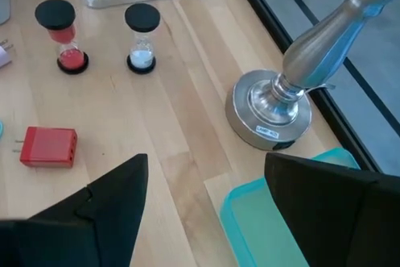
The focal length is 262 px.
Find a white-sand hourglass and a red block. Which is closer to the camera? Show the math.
White-sand hourglass: pixel (140, 36), depth ≈ 36.2 cm
Red block: pixel (48, 145), depth ≈ 32.1 cm
Depths: 32.1 < 36.2
Answer: red block
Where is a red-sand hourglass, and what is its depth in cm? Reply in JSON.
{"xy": [61, 36], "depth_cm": 33.6}
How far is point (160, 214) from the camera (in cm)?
33.2
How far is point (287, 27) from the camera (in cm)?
182.6
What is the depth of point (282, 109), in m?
0.376
